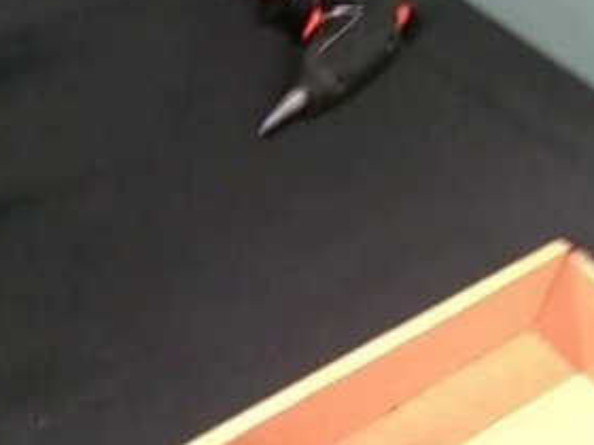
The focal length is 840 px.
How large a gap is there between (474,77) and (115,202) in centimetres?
18.6

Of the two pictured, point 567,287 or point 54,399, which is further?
point 567,287

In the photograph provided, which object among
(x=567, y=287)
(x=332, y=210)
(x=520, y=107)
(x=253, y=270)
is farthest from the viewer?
(x=520, y=107)

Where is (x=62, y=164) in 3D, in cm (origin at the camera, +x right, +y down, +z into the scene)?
(-9.8, -2.4, 34.5)

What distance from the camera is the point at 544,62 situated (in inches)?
16.83

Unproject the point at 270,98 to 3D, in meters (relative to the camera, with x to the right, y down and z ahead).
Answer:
(-0.013, -0.056, 0.389)

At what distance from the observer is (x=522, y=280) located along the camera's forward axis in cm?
27.8

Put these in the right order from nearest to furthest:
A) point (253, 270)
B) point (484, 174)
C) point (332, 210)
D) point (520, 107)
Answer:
point (253, 270), point (332, 210), point (484, 174), point (520, 107)

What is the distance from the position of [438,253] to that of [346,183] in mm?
50

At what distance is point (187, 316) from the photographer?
29.7 centimetres

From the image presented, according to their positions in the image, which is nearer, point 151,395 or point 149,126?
point 151,395

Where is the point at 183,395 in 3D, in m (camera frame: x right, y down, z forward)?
(-0.038, 0.058, 0.274)

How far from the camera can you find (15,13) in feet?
1.369

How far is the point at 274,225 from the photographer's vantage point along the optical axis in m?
0.334

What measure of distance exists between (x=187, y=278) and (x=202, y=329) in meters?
0.024

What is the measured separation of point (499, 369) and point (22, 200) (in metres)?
0.193

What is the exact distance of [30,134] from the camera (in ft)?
1.165

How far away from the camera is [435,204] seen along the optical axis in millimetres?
352

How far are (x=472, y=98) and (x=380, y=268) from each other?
4.67 inches

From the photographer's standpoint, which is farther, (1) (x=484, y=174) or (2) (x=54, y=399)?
(1) (x=484, y=174)

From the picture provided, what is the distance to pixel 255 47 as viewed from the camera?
0.416m

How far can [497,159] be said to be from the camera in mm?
374

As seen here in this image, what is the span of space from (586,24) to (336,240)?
0.513m
